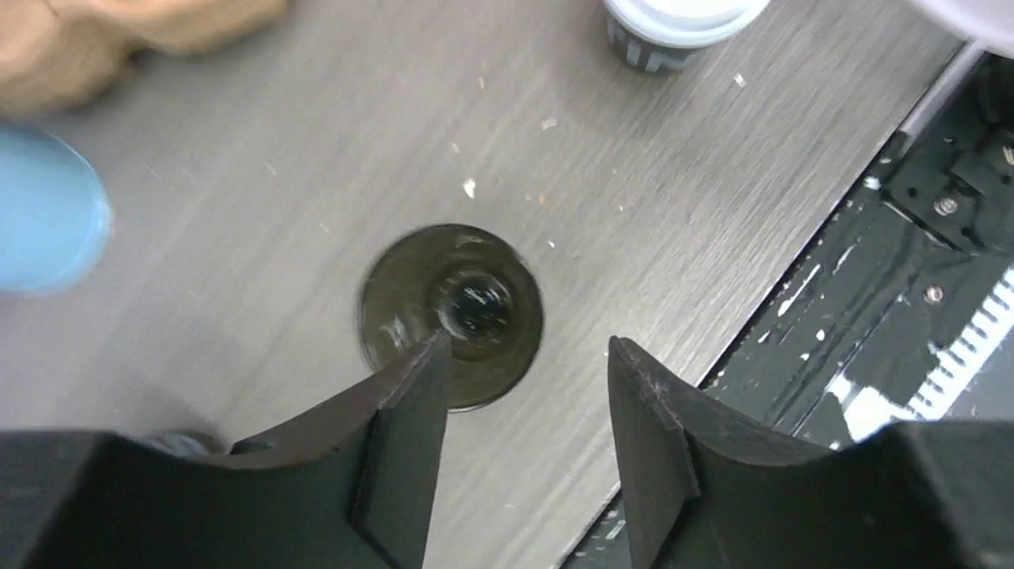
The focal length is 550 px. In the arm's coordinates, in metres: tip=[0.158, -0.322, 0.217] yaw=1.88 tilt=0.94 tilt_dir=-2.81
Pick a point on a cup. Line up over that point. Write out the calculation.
Cup: pixel (53, 201)
Spot straight below the gripper: (539, 328)
Offset right in the picture ≈ -0.288 m
Offset up in the picture ≈ 0.074 m
Picture right, in the arm's axes = (cos(yaw), sin(yaw)) = (cos(1.88), sin(1.88)) = (-0.304, 0.953)
Picture up, in the arm's axes = (-sin(yaw), cos(yaw)) = (-0.953, -0.304)
Move = offset right * picture right + offset up * picture up = -0.288 * (-0.304, 0.953) + 0.074 * (-0.953, -0.304) = (0.017, -0.297) m
Goal = tip + move = (0.158, -0.322) + (0.017, -0.297) = (0.175, -0.619) m
Distance to move = sqrt(0.017^2 + (-0.297)^2) = 0.297 m
Lined up before the move (within 0.02 m)? 0.297 >= 0.02, so no
